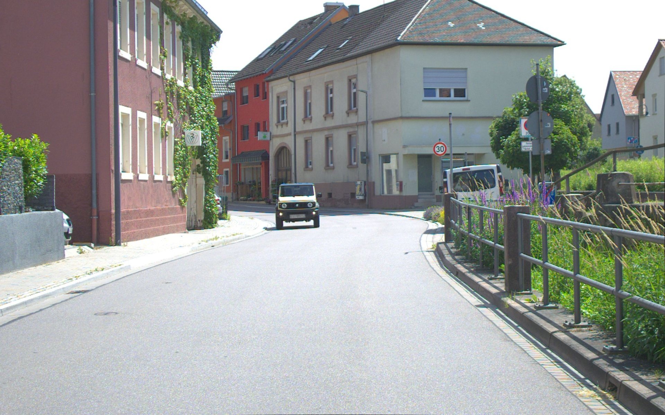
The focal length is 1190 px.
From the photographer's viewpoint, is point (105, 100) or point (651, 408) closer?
point (651, 408)

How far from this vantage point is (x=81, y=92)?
94.9 ft

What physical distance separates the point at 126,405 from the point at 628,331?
4.15 metres

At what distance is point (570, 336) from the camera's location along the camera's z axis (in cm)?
1098

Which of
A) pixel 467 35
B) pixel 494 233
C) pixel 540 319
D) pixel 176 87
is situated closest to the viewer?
pixel 540 319

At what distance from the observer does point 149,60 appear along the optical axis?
32281 mm

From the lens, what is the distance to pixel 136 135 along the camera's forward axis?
31.2m

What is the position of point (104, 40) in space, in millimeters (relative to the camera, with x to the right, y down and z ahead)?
(-5506, -3933, 28925)

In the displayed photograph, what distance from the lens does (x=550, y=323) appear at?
11.9 meters

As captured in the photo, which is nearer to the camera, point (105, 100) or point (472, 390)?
point (472, 390)

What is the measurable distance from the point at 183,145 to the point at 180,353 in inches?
1071

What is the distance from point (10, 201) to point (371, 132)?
47.7 meters

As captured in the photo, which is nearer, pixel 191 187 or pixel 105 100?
pixel 105 100

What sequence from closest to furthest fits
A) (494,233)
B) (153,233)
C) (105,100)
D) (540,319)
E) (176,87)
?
(540,319) < (494,233) < (105,100) < (153,233) < (176,87)

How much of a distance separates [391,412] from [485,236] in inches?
471

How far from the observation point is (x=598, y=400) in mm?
8566

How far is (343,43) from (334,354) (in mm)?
65044

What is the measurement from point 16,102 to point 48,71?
1.08 m

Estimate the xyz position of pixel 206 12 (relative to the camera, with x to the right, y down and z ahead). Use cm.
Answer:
(-415, -637, 3989)

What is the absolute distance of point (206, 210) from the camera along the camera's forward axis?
43411 millimetres

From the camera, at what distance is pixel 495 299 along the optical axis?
51.2 ft

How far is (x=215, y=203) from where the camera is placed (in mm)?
43486

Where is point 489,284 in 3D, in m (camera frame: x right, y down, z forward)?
(2.25, 1.14, 16.81)
